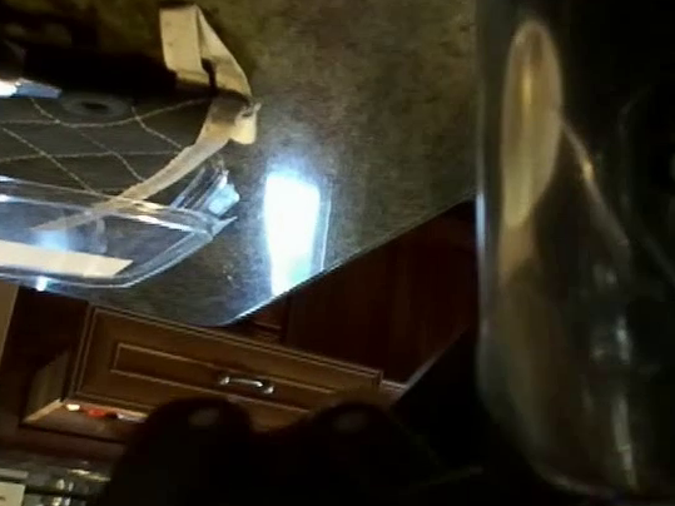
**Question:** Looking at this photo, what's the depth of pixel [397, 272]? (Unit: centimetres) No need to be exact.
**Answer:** About 198cm from the camera.

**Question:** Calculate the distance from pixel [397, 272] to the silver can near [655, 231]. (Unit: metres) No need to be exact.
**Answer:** roughly 1.88m

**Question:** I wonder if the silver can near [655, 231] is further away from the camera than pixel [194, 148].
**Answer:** no

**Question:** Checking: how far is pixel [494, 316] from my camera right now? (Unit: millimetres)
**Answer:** Looks like 122mm.

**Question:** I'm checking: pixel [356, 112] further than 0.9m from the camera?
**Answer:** no

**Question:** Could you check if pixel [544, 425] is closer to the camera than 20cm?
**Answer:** yes

